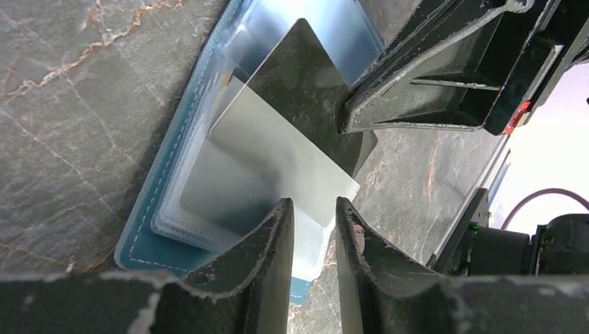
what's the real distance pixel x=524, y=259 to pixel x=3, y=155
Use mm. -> 403
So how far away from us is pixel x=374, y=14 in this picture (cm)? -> 22.1
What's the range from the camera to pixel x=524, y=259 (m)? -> 0.347
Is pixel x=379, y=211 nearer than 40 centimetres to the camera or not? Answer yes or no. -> Yes
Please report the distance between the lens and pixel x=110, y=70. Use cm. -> 10.9
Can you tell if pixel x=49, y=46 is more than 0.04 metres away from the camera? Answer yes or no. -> Yes
